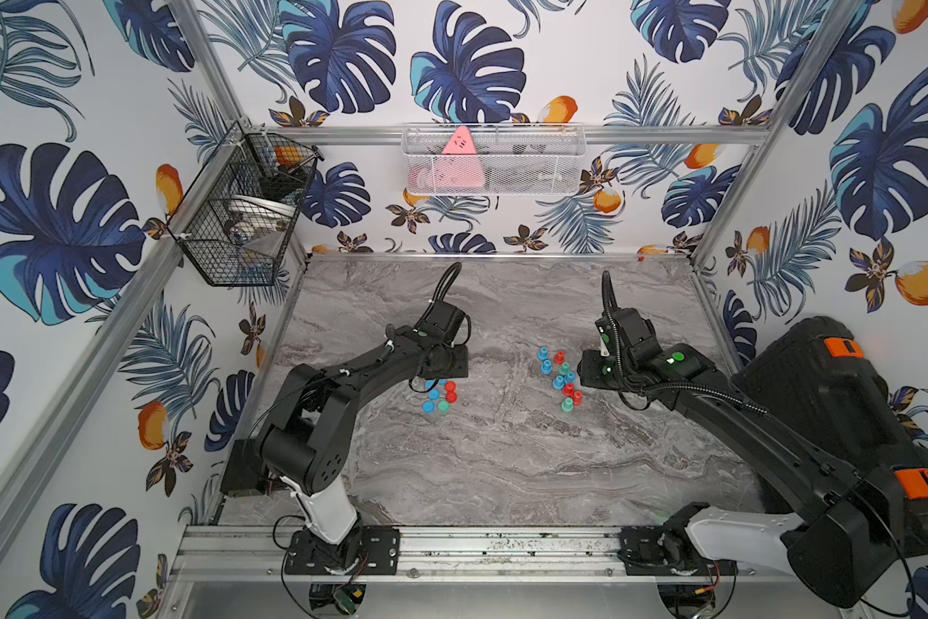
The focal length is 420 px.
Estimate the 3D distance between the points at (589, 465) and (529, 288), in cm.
49.6
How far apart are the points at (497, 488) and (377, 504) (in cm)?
23.8
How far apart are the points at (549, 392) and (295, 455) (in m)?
0.617
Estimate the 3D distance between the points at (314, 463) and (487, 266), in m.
0.837
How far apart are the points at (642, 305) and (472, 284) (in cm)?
47.1
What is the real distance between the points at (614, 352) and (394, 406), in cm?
53.0
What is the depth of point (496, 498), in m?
0.826
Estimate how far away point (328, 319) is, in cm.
110.0
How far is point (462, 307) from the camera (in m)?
1.126
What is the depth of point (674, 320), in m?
1.099
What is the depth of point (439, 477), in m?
0.854
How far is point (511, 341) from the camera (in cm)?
105.7
